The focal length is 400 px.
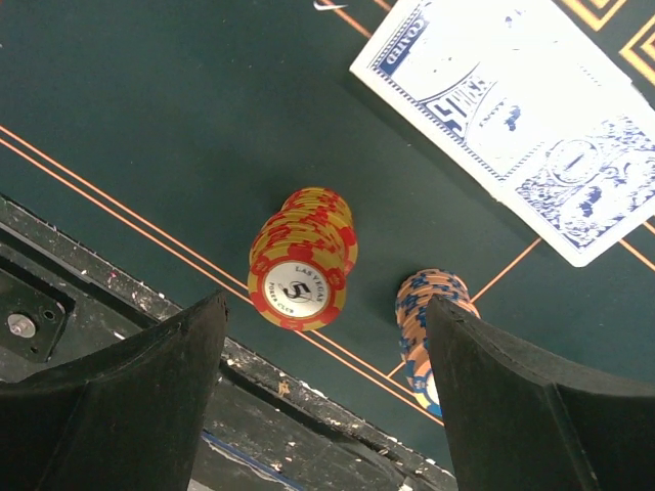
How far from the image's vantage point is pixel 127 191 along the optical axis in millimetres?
227

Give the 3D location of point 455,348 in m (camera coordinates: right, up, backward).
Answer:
(0.036, -0.028, -0.113)

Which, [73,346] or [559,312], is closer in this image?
[559,312]

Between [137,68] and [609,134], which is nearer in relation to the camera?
[609,134]

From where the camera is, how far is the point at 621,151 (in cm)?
16.9

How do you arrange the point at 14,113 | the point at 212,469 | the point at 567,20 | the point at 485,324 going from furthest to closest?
the point at 212,469
the point at 14,113
the point at 567,20
the point at 485,324

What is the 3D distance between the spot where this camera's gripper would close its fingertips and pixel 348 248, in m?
0.047

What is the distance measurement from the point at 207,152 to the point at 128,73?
5.3cm

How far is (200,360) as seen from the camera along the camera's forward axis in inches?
4.71

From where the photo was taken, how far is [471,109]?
168mm

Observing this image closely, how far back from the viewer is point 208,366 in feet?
0.420

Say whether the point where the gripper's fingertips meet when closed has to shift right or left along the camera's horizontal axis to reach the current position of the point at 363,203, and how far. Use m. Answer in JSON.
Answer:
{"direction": "right", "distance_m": 0.020}

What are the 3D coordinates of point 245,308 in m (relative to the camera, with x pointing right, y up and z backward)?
(-0.052, -0.037, -0.253)

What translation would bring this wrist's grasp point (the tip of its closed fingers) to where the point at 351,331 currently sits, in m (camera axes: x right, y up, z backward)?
(0.016, -0.032, -0.101)

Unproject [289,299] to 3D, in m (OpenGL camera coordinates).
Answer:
(-0.016, -0.020, -0.164)

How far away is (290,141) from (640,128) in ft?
0.503

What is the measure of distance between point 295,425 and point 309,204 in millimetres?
192

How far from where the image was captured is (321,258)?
15.4 cm

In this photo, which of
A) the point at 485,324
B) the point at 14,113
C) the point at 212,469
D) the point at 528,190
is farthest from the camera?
the point at 212,469

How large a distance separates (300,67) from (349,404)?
0.705 feet

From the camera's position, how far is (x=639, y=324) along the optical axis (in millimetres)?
223

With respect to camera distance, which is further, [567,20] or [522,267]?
[522,267]

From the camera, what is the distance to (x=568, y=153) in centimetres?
17.2

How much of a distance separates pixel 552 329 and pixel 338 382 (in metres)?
0.136

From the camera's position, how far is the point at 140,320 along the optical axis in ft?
0.927

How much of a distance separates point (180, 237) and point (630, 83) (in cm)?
23.0

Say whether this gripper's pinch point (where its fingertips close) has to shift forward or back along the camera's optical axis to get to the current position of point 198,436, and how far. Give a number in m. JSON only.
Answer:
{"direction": "back", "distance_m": 0.030}
